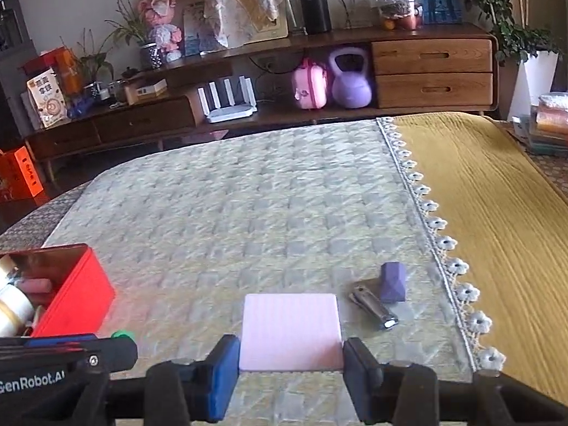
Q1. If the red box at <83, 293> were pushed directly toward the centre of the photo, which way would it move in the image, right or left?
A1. Right.

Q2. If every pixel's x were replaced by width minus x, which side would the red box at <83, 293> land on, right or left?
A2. Right.

